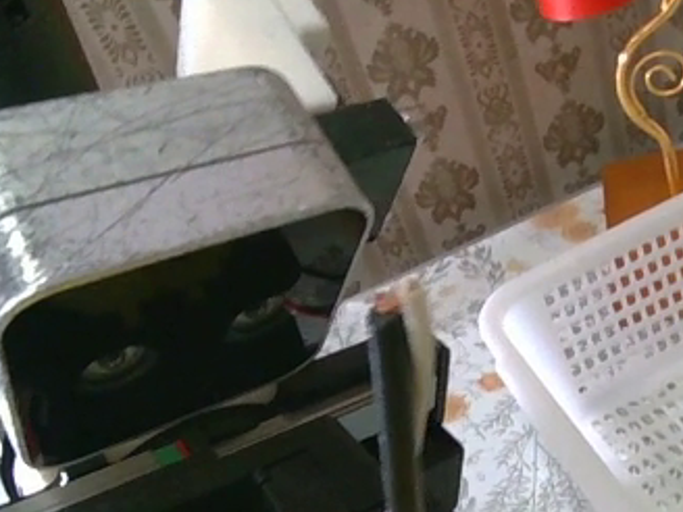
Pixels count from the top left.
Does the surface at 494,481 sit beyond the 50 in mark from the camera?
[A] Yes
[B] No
[B] No
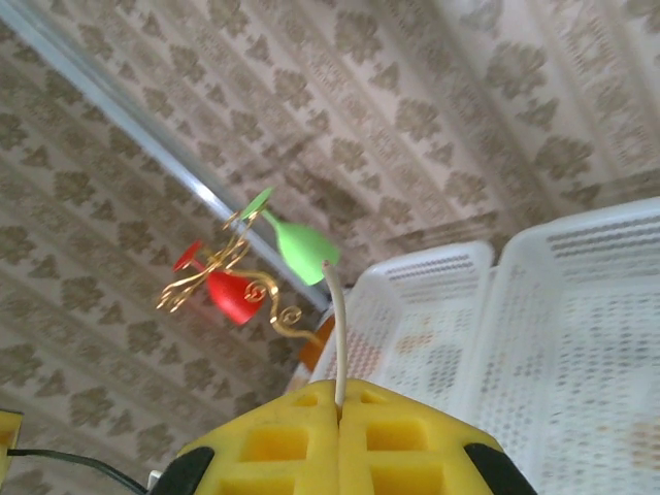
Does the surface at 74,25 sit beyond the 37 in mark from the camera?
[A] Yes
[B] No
[B] No
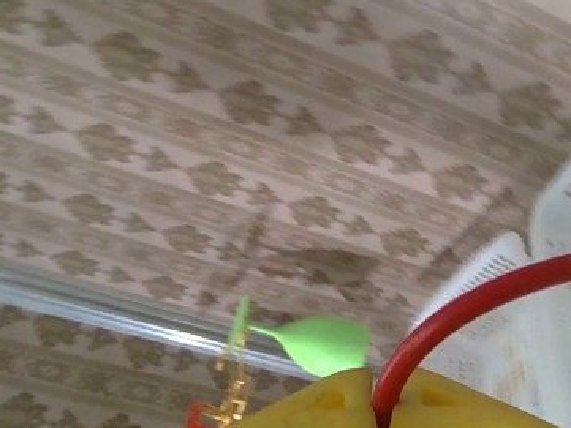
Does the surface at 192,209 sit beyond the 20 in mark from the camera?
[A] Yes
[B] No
[A] Yes
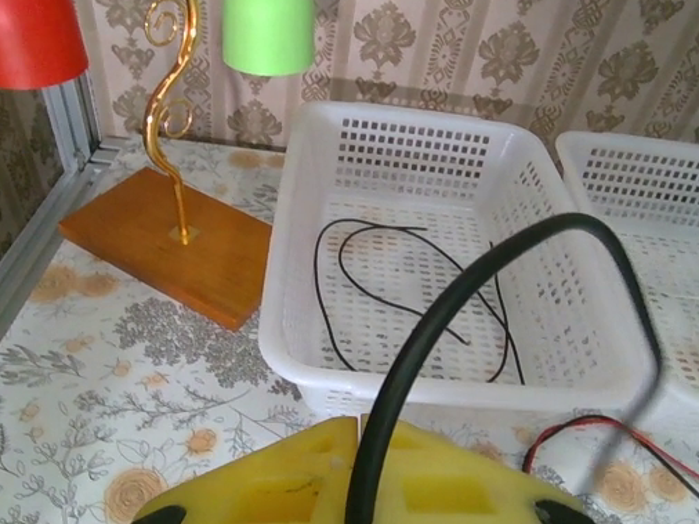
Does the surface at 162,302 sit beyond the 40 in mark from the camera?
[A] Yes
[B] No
[B] No
